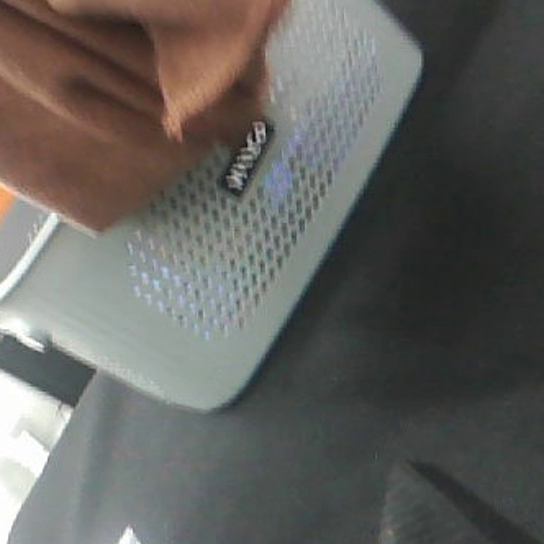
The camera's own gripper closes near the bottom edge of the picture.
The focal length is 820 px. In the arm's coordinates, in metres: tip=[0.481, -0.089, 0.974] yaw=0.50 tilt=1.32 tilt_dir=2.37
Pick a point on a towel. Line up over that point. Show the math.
Towel: pixel (86, 71)
Where the gripper would land: right of the picture
Offset right in the picture: about -0.082 m
Offset up in the picture: about 0.298 m
Picture right, in the arm's axes = (cos(yaw), sin(yaw)) = (cos(0.50), sin(0.50)) = (0.878, 0.479)
Picture up, in the arm's axes = (-sin(yaw), cos(yaw)) = (-0.479, 0.878)
Move = offset right * picture right + offset up * picture up = -0.082 * (0.878, 0.479) + 0.298 * (-0.479, 0.878) = (-0.215, 0.222) m
Goal = tip + move = (0.481, -0.089) + (-0.215, 0.222) = (0.266, 0.133) m
Distance to move = sqrt((-0.215)^2 + 0.222^2) = 0.309 m
Lined up before the move (within 0.02 m)? 0.309 >= 0.02, so no
